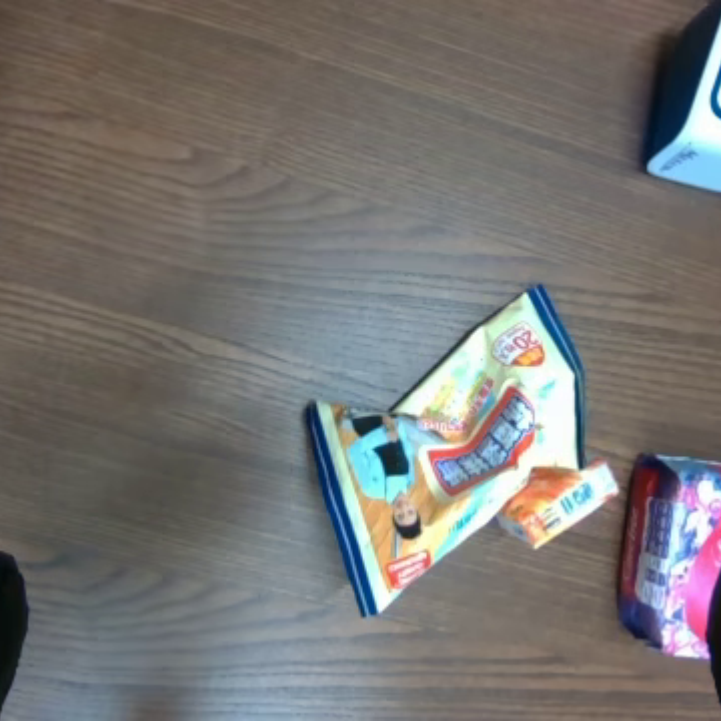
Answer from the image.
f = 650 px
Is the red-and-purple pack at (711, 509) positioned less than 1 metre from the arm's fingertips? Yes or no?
Yes
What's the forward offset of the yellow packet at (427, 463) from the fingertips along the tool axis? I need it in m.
0.278
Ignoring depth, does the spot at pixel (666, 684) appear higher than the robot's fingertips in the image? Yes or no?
No
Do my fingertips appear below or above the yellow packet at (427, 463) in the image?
Below
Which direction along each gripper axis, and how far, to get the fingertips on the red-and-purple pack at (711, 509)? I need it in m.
0.241 to the right / 0.212 down / 0.281 forward
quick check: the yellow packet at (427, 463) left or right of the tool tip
right
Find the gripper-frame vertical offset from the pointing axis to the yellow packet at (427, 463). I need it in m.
0.172 down
